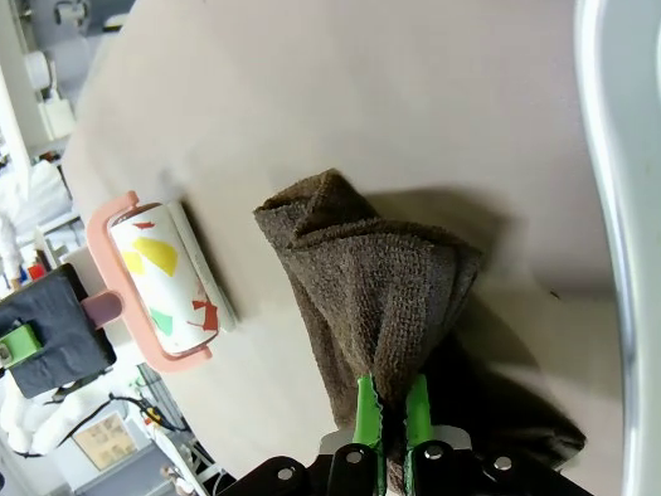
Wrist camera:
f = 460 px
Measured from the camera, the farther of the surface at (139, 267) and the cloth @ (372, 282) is the surface at (139, 267).
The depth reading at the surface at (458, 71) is 12.9 cm.
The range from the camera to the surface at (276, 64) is 18.7 cm.
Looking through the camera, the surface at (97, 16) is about 154.2 cm away.
